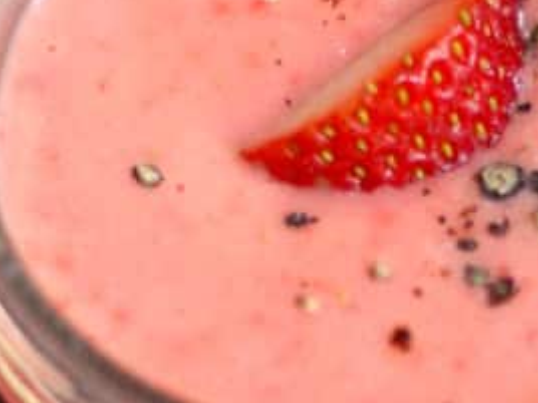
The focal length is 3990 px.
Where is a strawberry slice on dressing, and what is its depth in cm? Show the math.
Location: (412, 95)
Edge pixels: (282, 183), (520, 15)
Span in pixels = sqrt((520 - 282)**2 + (183 - 15)**2) = 291 px
Actual span ~ 2.7 cm
Distance from the camera = focal length * actual span / span in pixels = 3990 * 2.7 / 291 = 37.0 cm
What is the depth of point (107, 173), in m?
0.369
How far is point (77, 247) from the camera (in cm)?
36.6
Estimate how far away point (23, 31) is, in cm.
37.7
